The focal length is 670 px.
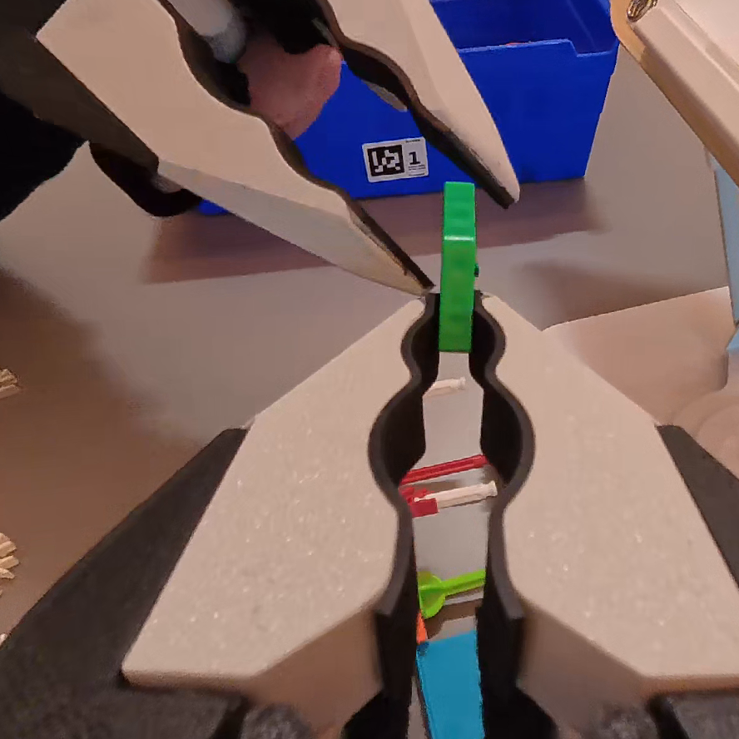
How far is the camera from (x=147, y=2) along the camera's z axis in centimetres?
15.6

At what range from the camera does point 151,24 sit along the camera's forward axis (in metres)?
0.16

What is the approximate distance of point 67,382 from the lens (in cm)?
38.9

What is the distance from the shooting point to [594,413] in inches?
3.69

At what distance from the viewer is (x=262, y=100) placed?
21.3 cm

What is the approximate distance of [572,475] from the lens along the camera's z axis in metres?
0.08

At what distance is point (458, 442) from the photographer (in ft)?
1.07

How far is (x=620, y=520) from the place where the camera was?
0.252ft

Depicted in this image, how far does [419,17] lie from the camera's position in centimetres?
14.7
